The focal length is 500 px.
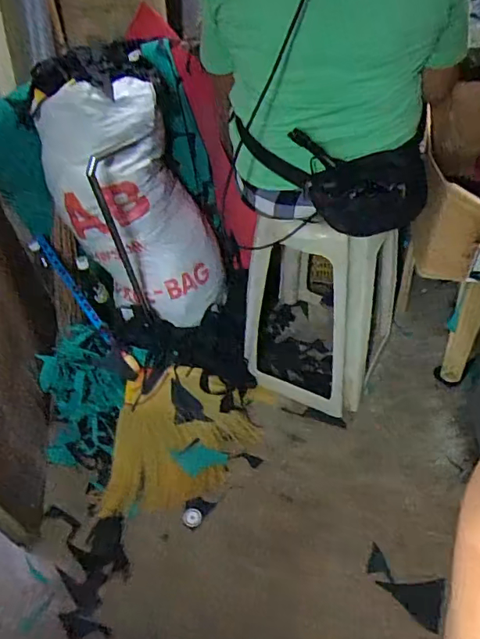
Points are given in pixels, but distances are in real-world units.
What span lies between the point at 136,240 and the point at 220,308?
322 mm

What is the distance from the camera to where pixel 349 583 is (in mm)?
1072

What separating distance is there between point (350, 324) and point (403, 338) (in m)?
0.324

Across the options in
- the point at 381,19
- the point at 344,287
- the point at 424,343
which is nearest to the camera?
the point at 381,19

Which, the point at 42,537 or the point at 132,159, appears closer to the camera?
the point at 42,537

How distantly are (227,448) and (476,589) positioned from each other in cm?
106.5

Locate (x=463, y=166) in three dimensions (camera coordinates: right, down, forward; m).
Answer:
(0.515, -0.351, 1.158)

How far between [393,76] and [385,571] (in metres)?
0.966

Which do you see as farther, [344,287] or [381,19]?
[344,287]

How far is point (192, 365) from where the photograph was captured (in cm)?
141.8

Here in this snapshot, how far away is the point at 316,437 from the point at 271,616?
1.412 feet

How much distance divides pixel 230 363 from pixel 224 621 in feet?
2.116

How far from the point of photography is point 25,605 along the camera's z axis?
1.087m

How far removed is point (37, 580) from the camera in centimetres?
111.8

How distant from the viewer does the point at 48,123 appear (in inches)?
50.12

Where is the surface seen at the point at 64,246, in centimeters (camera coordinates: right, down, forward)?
(-51.1, -21.3, 146.6)

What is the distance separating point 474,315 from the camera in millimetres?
1144

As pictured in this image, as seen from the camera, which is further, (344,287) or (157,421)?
(157,421)

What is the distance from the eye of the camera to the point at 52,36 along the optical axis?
1.317 metres

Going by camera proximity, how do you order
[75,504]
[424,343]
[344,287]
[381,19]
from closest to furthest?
1. [381,19]
2. [344,287]
3. [75,504]
4. [424,343]

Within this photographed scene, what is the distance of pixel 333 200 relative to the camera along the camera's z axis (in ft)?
3.070

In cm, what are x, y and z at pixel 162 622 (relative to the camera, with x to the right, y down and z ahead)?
(-15.8, 62.5, 103.6)

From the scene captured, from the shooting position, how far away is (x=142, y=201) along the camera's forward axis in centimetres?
137.2
